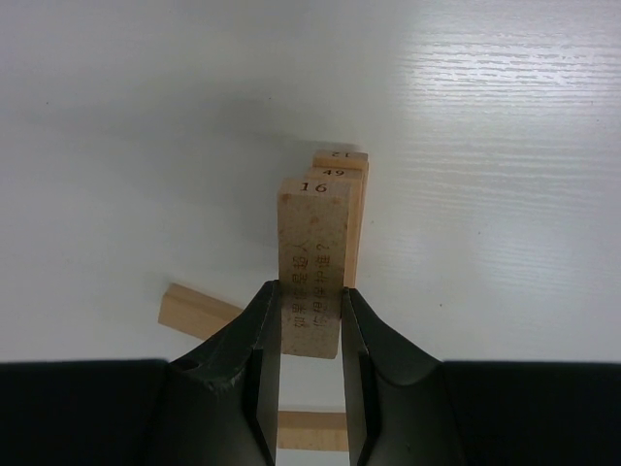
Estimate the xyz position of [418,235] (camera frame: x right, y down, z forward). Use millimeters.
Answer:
(56, -1, 212)

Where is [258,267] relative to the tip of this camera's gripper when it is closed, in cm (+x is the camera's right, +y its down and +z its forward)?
(-3.4, -0.3, 8.7)

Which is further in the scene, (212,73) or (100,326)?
(100,326)

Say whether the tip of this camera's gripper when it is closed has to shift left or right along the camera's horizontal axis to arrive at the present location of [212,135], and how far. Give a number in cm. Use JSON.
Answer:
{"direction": "left", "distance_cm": 5.3}

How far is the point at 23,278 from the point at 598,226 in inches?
14.27

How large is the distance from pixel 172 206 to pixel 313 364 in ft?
0.464

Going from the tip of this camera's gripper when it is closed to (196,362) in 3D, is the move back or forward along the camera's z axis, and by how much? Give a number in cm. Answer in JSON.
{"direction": "back", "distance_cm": 7.6}

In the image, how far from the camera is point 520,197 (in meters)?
0.195

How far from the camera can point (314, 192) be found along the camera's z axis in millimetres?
128

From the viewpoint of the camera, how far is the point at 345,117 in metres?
0.190

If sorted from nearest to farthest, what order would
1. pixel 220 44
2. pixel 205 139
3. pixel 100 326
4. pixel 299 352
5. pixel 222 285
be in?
1. pixel 299 352
2. pixel 220 44
3. pixel 205 139
4. pixel 222 285
5. pixel 100 326

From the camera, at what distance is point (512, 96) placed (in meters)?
0.175

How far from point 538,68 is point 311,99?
0.340ft

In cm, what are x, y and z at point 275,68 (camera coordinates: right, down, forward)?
(-2.1, -8.2, 18.4)

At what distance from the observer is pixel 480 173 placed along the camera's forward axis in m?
0.193

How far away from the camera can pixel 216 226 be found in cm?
22.7

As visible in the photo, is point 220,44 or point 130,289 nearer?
point 220,44

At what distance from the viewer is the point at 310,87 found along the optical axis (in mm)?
186

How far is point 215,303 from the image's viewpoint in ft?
0.815

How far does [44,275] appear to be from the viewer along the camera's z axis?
0.263 metres

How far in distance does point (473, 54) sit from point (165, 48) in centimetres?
14.7

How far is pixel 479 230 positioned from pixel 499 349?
0.085 m

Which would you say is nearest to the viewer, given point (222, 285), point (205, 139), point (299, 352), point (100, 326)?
point (299, 352)

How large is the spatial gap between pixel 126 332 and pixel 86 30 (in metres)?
0.195

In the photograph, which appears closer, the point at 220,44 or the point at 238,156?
the point at 220,44

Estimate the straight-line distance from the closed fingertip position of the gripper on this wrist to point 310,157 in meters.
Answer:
0.082

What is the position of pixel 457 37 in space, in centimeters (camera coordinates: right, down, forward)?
(6.2, -8.9, 16.8)
